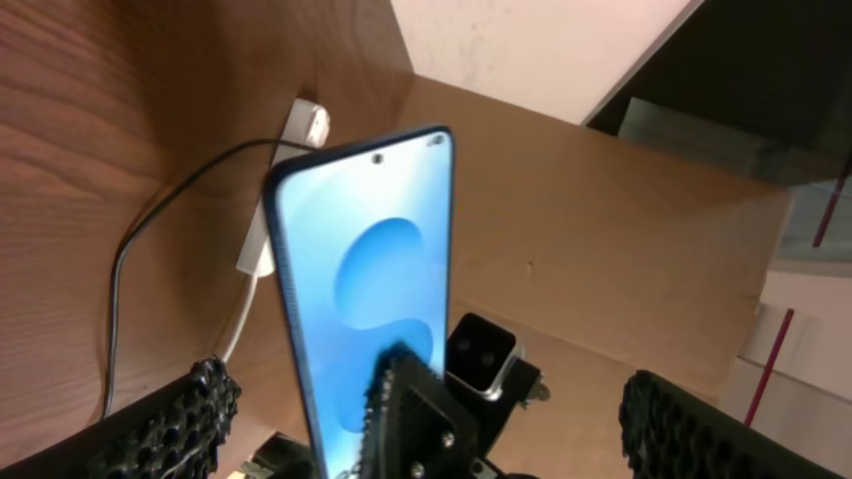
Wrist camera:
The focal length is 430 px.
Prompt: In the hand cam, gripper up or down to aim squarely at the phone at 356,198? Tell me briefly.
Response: Up, as the camera sees it.

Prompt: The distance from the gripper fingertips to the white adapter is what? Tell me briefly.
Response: Approximately 43.5 centimeters.

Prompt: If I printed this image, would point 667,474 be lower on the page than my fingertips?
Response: Yes.

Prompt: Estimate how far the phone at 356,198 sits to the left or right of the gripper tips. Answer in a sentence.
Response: I'd say 2.2 centimeters left.

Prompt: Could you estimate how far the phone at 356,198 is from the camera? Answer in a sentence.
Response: I'd say 13.6 centimeters.

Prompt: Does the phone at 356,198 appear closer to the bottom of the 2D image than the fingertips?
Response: No.

